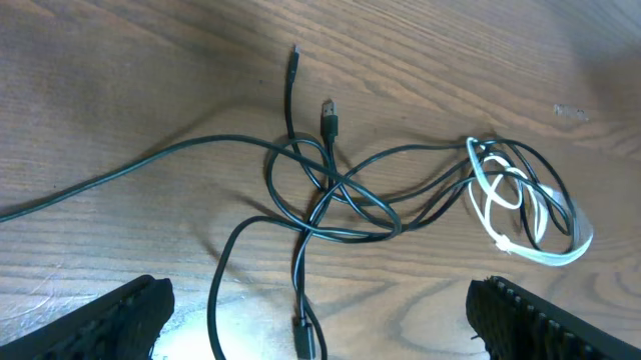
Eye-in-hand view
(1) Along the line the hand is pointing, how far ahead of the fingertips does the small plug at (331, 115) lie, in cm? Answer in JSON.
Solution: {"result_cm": 22}
